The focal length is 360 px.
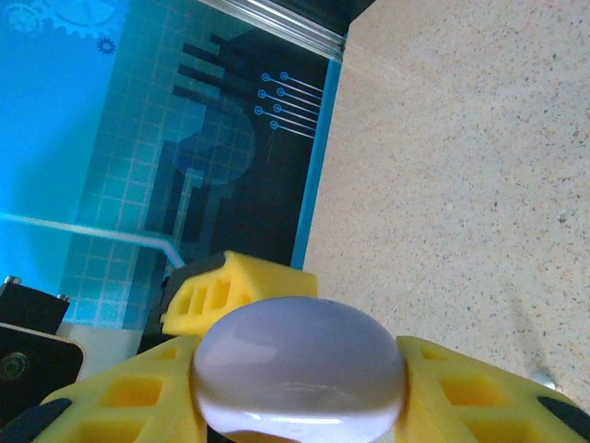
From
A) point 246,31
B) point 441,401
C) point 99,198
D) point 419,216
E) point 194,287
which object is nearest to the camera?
point 441,401

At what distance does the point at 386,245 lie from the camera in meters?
0.487

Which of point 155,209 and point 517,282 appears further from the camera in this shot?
point 155,209

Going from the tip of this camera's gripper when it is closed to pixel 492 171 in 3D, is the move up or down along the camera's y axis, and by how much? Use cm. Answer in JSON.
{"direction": "up", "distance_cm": 8.9}

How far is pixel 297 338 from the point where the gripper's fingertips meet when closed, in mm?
26

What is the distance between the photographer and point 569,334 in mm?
269

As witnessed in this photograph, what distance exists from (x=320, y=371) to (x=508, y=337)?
0.311 m

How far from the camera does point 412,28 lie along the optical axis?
540 millimetres

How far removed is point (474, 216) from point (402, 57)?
306 mm

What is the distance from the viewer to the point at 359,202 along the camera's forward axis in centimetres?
56.9

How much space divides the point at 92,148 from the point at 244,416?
0.687 m

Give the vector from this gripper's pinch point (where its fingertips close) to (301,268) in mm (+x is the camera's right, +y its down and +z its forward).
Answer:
(10, 52, 639)

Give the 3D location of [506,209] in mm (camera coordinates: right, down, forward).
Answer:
(198, -15, 338)

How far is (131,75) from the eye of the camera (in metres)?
0.657

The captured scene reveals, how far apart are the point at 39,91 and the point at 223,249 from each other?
0.415 meters

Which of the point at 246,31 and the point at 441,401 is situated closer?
the point at 441,401

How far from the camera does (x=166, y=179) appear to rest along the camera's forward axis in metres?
0.683

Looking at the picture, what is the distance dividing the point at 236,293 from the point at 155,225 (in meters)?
0.618

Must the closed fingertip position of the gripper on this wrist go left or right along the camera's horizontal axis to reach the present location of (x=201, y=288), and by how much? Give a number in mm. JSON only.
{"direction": "left", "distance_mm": 34}

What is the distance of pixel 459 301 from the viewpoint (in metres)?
0.364

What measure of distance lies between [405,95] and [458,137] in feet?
0.467

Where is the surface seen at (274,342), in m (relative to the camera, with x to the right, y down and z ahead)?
(-0.004, 0.023, 0.070)

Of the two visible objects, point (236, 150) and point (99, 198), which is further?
point (236, 150)

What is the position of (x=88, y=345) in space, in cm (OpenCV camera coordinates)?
(-8.4, 4.9, 14.5)

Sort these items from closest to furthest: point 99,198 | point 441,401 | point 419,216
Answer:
point 441,401, point 419,216, point 99,198

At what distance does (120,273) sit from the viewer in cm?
65.0

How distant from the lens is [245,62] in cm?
74.5
